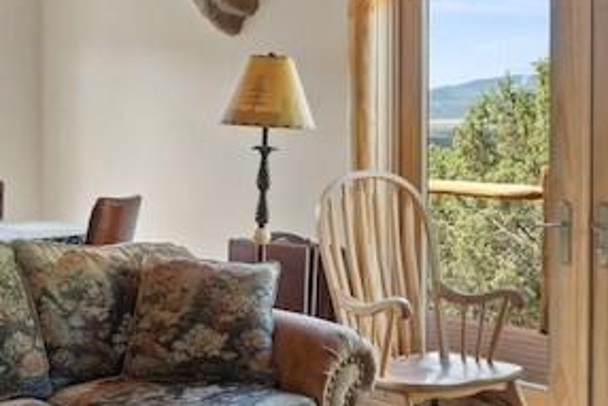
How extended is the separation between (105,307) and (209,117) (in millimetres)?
2147

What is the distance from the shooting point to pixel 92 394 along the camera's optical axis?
276 cm

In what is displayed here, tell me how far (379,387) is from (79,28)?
3574mm

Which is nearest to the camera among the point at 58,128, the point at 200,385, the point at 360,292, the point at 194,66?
the point at 200,385

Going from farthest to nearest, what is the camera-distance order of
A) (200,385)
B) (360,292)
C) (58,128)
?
1. (58,128)
2. (360,292)
3. (200,385)

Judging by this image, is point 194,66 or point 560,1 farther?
point 194,66

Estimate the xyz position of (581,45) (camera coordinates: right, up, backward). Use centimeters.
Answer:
(106, 62, -370)

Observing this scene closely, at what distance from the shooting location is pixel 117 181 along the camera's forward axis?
18.3 ft

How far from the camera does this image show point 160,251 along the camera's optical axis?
333 cm

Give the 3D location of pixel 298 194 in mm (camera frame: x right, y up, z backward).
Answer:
(-34, 44, -4581)

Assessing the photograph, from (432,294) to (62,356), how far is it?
1537 mm

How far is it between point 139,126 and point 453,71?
2110 mm

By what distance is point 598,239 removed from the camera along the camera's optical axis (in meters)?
3.71

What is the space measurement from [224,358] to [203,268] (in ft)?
1.10

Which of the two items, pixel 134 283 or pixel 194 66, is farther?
pixel 194 66

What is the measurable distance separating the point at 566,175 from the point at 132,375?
190 centimetres

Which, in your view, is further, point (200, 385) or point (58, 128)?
point (58, 128)

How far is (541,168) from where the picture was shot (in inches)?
152

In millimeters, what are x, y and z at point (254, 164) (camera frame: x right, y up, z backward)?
(-266, 201, -4767)

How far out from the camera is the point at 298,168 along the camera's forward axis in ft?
15.0

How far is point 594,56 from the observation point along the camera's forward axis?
12.1 feet

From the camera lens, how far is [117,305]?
309cm

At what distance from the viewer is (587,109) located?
3703 millimetres
